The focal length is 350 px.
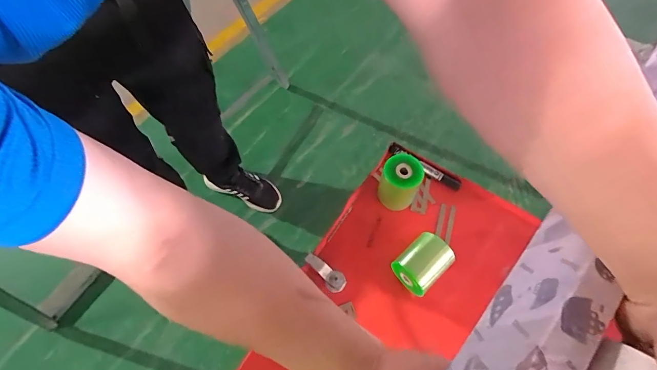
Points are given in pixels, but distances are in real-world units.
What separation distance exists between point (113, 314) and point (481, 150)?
4.832 feet

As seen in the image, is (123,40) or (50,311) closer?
(123,40)

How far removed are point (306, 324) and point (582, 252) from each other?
0.222m

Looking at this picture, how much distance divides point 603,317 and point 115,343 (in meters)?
1.318

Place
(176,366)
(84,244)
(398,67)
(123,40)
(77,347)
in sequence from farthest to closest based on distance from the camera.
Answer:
(398,67) → (77,347) → (176,366) → (123,40) → (84,244)

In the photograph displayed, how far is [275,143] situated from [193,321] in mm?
1238

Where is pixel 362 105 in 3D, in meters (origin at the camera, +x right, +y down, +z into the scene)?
(0.171, -0.406, 1.762)

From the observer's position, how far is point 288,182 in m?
1.381

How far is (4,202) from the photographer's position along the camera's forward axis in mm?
193

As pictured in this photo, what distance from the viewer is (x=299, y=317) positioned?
0.998ft

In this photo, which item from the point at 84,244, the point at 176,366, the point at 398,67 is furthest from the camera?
the point at 398,67

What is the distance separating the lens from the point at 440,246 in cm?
50.0

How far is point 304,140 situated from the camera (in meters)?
1.507

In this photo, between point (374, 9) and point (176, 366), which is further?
point (374, 9)

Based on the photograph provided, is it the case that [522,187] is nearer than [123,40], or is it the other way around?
[123,40]

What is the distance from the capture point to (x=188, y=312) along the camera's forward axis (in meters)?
0.292

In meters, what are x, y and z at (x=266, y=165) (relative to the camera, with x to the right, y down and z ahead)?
(-0.255, -0.079, 1.415)

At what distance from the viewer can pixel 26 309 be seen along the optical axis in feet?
3.292

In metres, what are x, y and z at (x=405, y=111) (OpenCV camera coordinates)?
(0.367, -0.352, 1.654)

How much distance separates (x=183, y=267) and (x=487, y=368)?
0.787ft

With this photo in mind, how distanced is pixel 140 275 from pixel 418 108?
1.502 m

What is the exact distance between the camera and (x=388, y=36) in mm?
1643

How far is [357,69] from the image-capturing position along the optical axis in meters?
1.750
